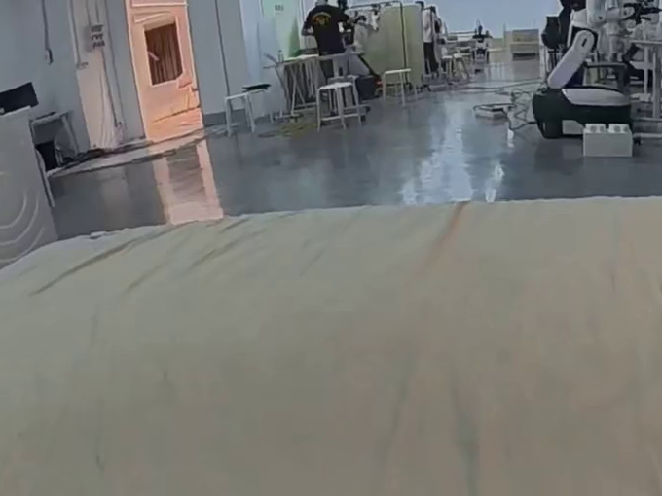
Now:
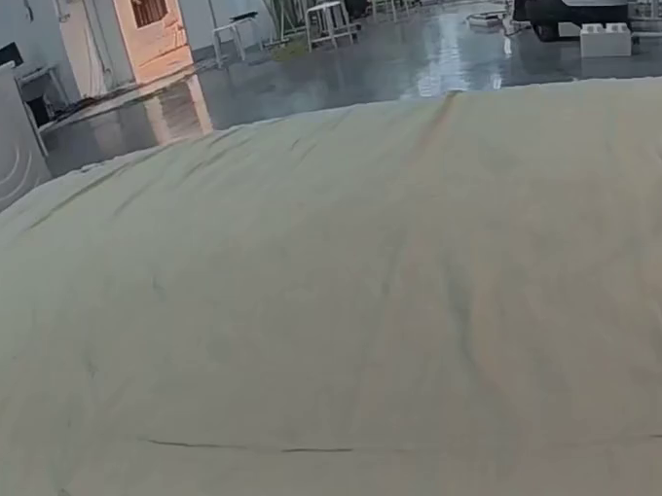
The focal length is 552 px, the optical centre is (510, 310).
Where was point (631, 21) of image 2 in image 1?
[633, 122]
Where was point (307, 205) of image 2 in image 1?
[317, 316]
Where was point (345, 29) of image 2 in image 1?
[354, 110]
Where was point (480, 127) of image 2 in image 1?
[488, 245]
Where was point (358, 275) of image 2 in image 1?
[369, 401]
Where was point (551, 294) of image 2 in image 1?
[555, 437]
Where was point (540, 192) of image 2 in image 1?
[546, 324]
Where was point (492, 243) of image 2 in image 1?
[498, 378]
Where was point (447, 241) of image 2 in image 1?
[455, 372]
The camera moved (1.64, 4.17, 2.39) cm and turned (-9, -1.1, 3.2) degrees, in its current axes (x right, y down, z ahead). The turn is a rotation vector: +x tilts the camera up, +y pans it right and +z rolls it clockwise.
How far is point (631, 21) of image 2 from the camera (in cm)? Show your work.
Same point in image 1: (633, 122)
Lens distortion: too large to triangulate
Estimated depth ≈ 348.1 cm
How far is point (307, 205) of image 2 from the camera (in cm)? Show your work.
Same point in image 1: (317, 316)
Lens distortion: too large to triangulate
Estimated depth ≈ 59.3 cm
